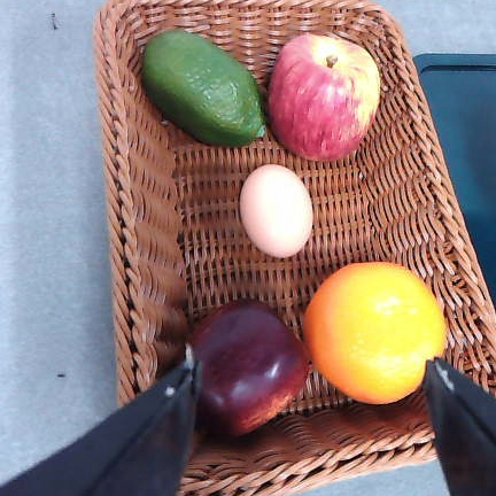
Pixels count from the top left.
Which way would you flick the egg at column 276, row 209, left or right from the camera's view, to shrink its gap to the orange at column 373, row 319?
Answer: right
Looking at a see-through print of this image from the printed side, is the green avocado to the left or right of the egg at column 276, row 209?
Answer: left
Suppose a tracker confused the two and placed the orange at column 373, row 319 at the green avocado's location. In the image, is its error toward the right or left?
Answer: left
After spinning the image a half circle, would the apple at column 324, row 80 lie left or right of centre?
Answer: left
If a spotlight crossed the photo starting at the left edge, would it light the apple before or after lighting the centre?
Answer: after
Reading the image from its top edge downward, does the orange at column 373, row 319 come after the apple?
Answer: yes
